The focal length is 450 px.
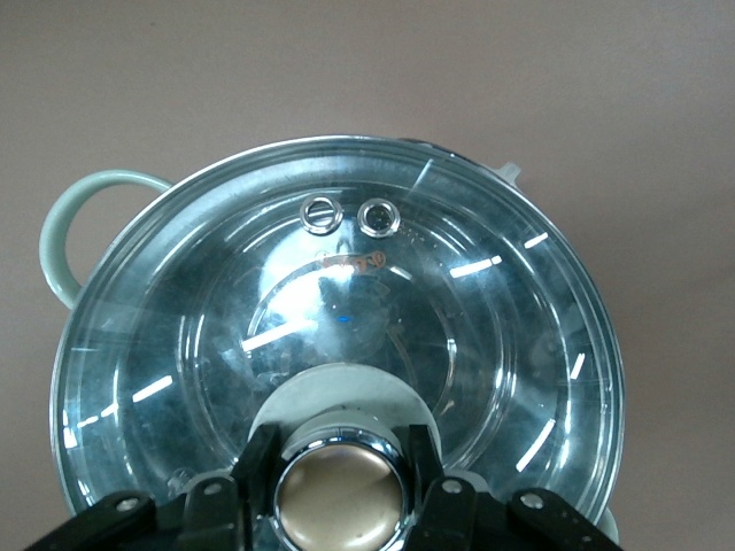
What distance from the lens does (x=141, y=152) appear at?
302mm

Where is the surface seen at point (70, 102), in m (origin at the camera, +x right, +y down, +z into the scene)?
(-0.202, -0.120, 0.297)

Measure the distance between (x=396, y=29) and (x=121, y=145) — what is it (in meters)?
0.204

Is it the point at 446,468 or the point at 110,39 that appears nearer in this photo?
the point at 446,468

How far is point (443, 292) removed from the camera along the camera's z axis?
194 millimetres

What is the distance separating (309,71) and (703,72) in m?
0.278

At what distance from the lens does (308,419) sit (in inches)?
5.97

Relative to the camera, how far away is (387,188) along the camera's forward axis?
0.590 ft

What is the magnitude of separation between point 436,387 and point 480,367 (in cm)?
2.1

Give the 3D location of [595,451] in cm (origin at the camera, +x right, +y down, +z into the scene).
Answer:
(9.4, 7.2, 18.5)

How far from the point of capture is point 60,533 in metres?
0.097

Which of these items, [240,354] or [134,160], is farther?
[134,160]

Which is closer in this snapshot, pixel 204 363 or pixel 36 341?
pixel 204 363

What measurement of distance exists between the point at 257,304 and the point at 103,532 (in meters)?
0.104

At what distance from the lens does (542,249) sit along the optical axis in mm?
180

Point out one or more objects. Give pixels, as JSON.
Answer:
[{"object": "glass lid", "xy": [346, 311]}]

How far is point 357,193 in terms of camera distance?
0.591 ft

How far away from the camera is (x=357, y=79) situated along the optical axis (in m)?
0.304
